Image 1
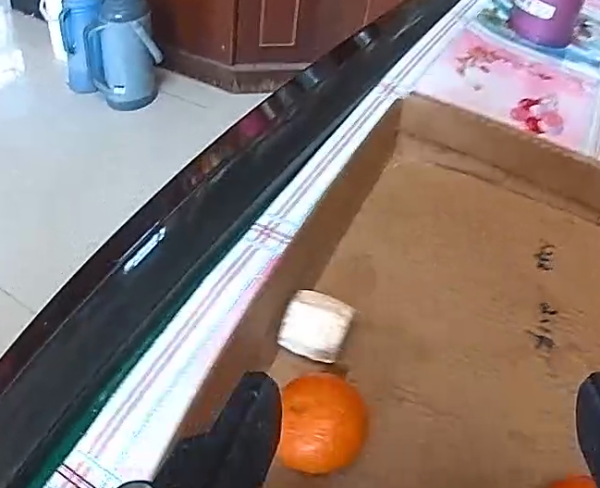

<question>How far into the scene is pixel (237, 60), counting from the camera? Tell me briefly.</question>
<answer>From the lens, pixel (237, 60) is about 62.7 inches away.</answer>
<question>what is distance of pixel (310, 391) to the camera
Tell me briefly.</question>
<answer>The camera's distance to pixel (310, 391) comes out to 7.6 inches.</answer>
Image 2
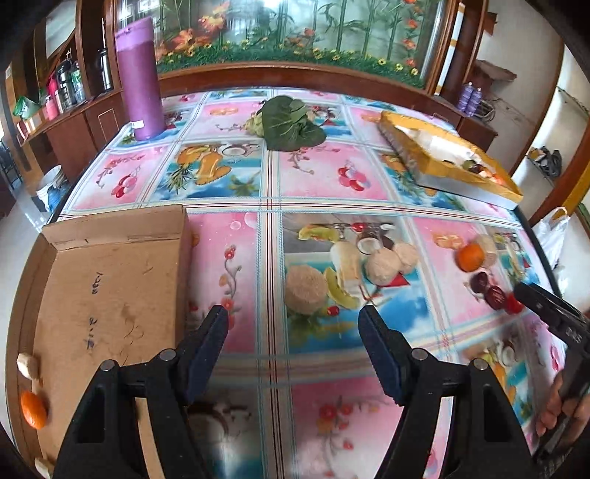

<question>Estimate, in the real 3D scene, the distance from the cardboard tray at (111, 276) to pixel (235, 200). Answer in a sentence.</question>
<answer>Measured point to point, the cardboard tray at (111, 276) and pixel (235, 200) are 5.6 inches apart.</answer>
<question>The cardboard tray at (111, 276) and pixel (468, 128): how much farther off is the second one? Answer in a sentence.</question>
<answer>The depth of pixel (468, 128) exceeds that of the cardboard tray at (111, 276) by 31.4 inches.</answer>
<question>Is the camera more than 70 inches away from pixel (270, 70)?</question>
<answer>no</answer>
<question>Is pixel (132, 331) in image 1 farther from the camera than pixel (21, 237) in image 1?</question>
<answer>no</answer>
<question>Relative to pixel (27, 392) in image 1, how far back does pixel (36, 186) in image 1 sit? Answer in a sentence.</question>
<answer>The front-to-back separation from pixel (27, 392) in image 1 back to pixel (36, 186) in image 1 is 45.5 inches.</answer>
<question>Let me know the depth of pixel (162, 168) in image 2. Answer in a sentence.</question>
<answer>The camera is separated from pixel (162, 168) in image 2 by 9.7 inches.</answer>
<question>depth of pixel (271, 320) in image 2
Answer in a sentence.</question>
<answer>The camera's distance to pixel (271, 320) in image 2 comes out to 6.1 inches.</answer>
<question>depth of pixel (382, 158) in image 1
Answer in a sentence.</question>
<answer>The photo places pixel (382, 158) in image 1 at a depth of 12.3 inches.</answer>
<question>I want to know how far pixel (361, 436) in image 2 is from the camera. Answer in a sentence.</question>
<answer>Pixel (361, 436) in image 2 has a depth from the camera of 4.2 inches.</answer>
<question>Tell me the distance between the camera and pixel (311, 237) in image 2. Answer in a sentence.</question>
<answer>Pixel (311, 237) in image 2 lies at roughly 7.9 inches from the camera.</answer>
